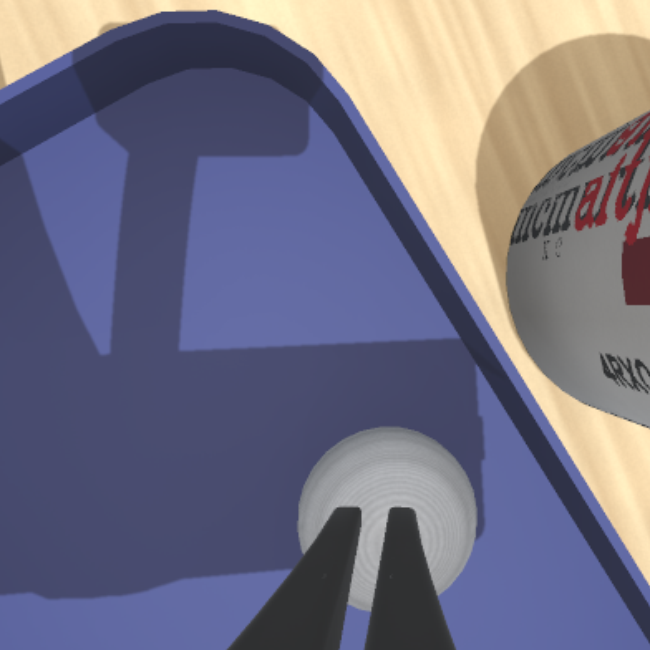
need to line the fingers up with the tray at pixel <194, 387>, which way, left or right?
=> left
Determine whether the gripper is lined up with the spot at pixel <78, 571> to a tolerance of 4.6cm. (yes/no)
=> no
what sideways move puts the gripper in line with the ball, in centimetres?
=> 0.1 to the right
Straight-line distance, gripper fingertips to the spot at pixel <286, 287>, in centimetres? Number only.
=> 6.6
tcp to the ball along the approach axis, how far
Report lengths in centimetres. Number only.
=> 1.0
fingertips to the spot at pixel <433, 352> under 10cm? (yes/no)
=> yes
